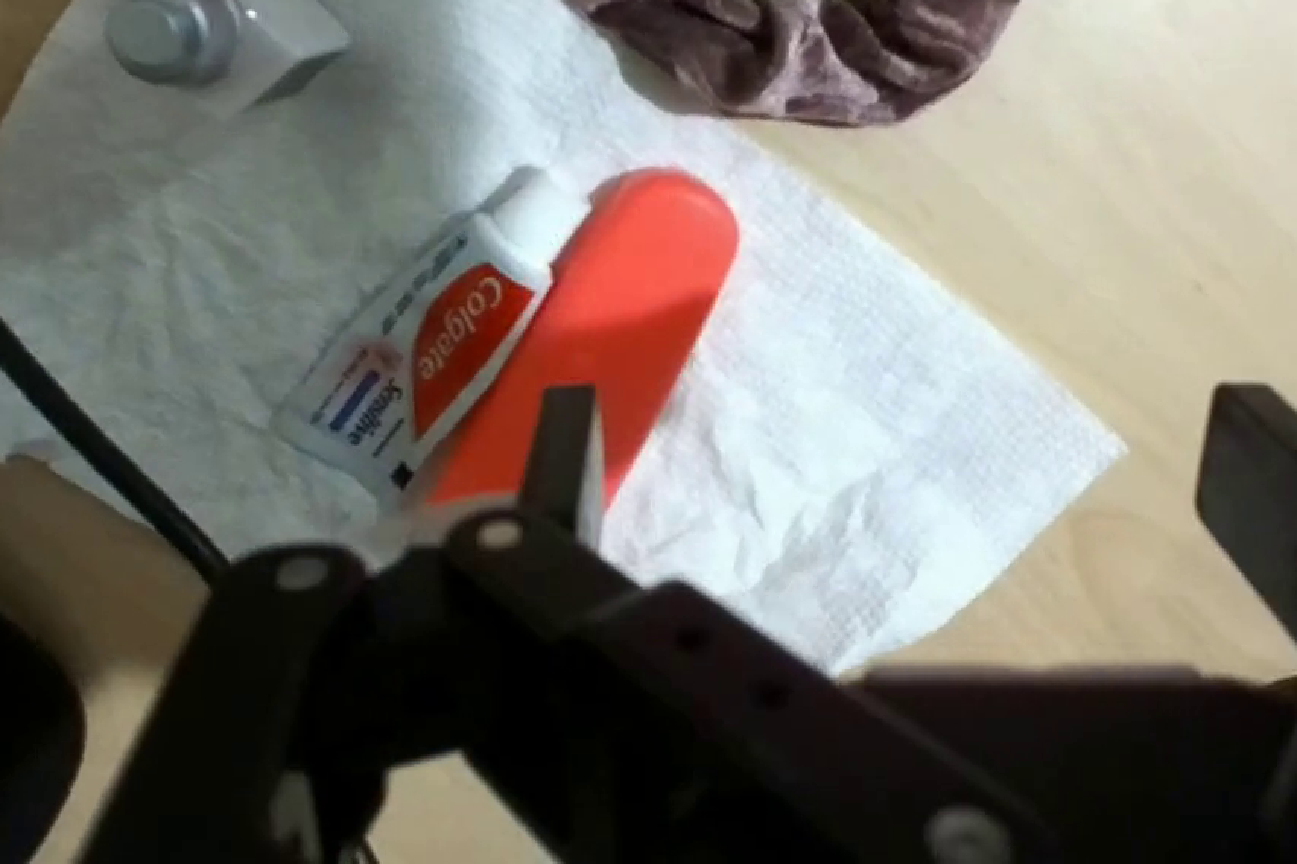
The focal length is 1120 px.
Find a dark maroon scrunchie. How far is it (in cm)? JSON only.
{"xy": [805, 55], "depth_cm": 25.9}
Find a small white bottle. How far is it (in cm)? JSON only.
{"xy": [224, 32], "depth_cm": 20.5}
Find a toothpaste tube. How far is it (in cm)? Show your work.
Pixel: (399, 379)
Opposite edges: (390, 283), (497, 371)
Span in pixels = √((497 − 390)² + (371 − 283)²) = 139 px
Real span ≈ 3.4 cm
Depth = focal length × real span / span in pixels = 1120 × 3.4 / 139 = 27.4 cm
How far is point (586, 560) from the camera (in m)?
0.112
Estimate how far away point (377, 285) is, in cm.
28.2
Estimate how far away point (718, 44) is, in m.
0.253
